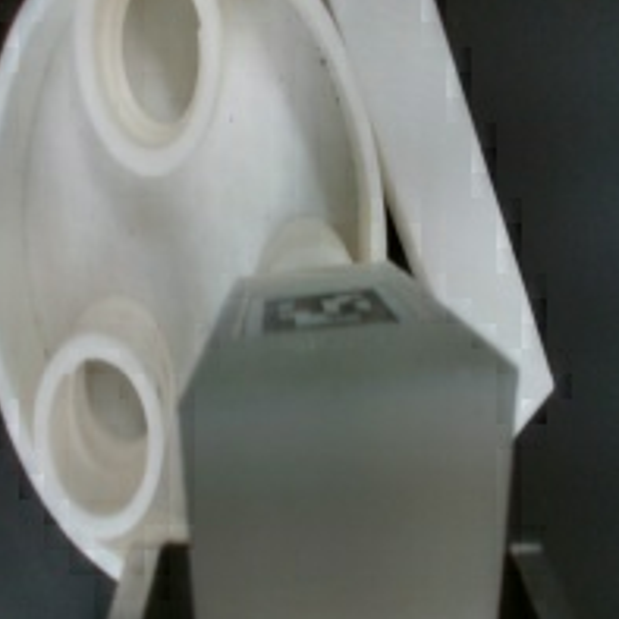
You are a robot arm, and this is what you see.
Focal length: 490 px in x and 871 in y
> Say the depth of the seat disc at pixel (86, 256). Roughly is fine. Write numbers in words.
Fourteen centimetres.
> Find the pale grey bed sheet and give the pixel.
Not in view.
